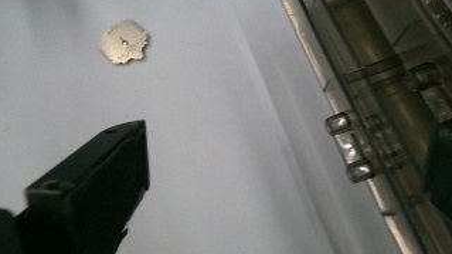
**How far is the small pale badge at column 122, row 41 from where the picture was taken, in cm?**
24.0 cm.

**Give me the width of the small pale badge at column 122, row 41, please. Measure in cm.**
3.7 cm.

